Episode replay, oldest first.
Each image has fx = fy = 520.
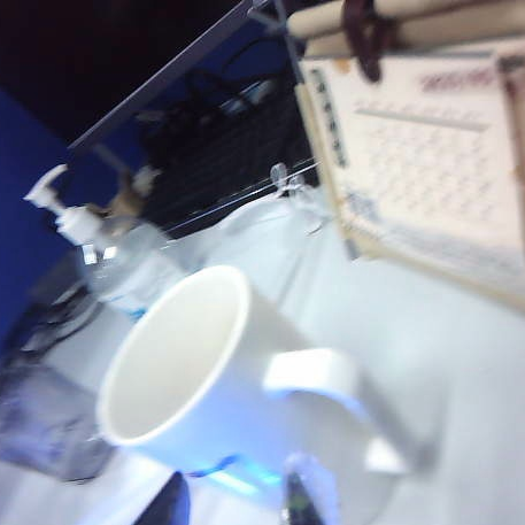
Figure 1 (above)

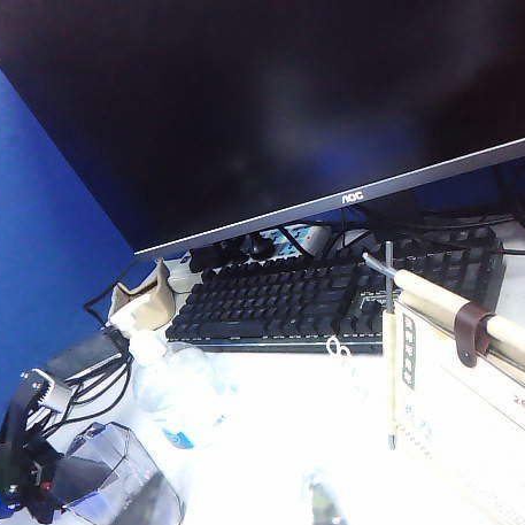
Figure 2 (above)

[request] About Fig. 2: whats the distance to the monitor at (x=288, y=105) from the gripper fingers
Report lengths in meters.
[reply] Approx. 0.441 m
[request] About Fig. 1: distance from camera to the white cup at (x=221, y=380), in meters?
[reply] Approx. 0.179 m
